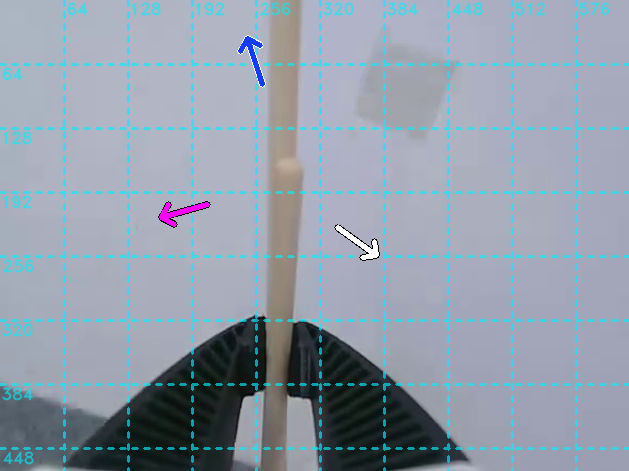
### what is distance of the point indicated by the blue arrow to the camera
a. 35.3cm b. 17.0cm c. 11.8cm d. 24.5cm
a.

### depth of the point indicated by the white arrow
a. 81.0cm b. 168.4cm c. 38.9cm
c.

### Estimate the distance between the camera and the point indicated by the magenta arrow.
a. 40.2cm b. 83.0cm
a.

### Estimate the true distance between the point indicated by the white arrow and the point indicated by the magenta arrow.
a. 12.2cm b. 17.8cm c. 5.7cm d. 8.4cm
b.

